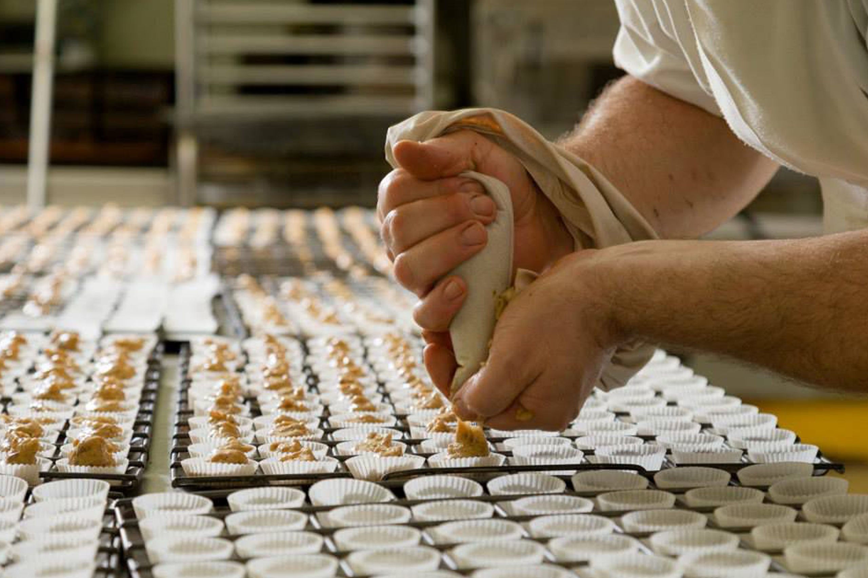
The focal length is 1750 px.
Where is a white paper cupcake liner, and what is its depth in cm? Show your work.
Pixel: (591, 547)
Edges: (549, 549), (639, 544)
Span in the image = sqrt((639 - 549)**2 + (549 - 544)**2) = 90 px
Real span ~ 4.9 cm
Distance from the camera = focal length * real span / span in the image = 1750 * 4.9 / 90 = 95.3 cm
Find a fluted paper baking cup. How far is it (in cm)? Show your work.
Pixel: (394, 560)
Edges: (346, 561), (439, 558)
Span in the image = sqrt((439 - 346)**2 + (561 - 558)**2) = 93 px
Real span ~ 4.9 cm
Distance from the camera = focal length * real span / span in the image = 1750 * 4.9 / 93 = 92.2 cm
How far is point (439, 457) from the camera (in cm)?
111.7
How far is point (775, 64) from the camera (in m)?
1.14
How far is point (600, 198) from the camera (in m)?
1.21
